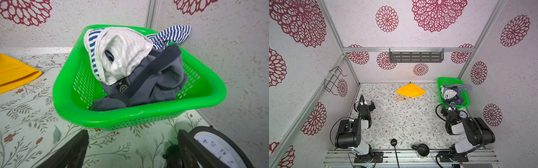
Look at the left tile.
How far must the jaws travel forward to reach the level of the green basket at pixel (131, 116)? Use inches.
0.6 in.
